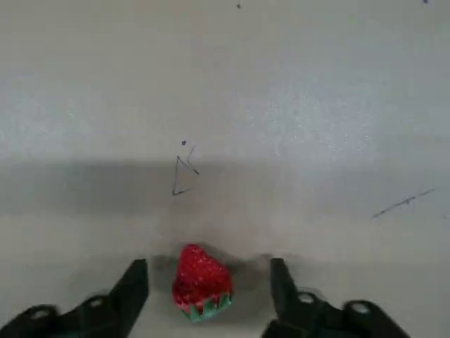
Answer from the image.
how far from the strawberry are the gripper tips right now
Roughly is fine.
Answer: 20mm
